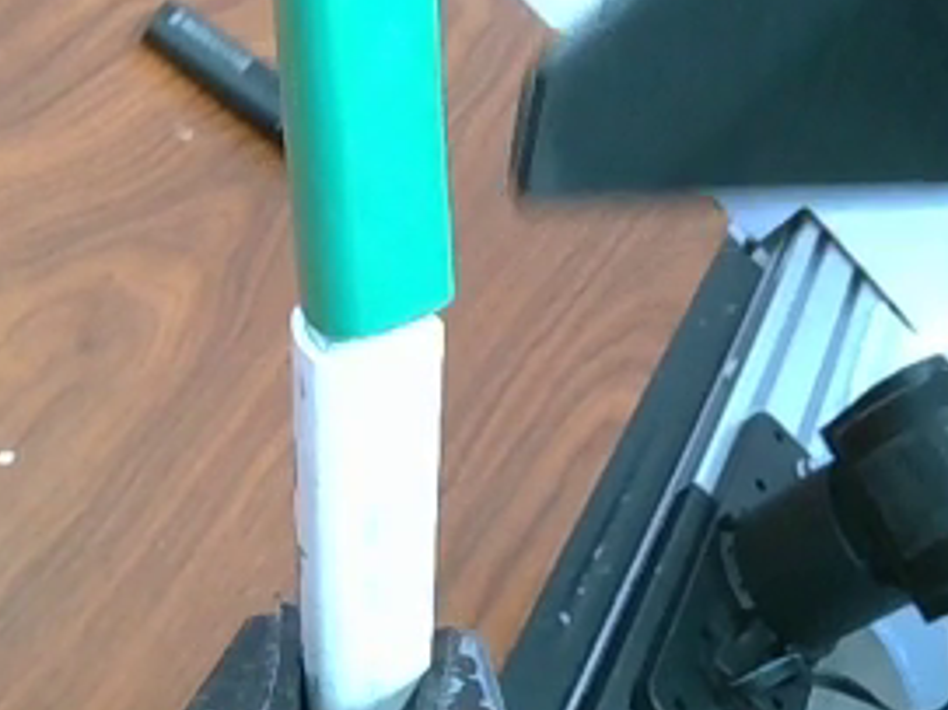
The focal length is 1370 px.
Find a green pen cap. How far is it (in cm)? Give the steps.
Position in the image: (362, 106)
Opposite edges: (285, 126), (442, 114)
Size in the image = sqrt((442 - 285)^2 + (126 - 114)^2) = 157 px
True size ≈ 1.1 cm
Depth = focal length * true size / size in the image = 1370 * 1.1 / 157 = 9.6 cm
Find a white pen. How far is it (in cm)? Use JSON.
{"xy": [369, 498], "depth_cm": 11.3}
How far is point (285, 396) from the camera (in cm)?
45.9
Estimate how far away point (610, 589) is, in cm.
51.5
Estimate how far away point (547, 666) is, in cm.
47.5
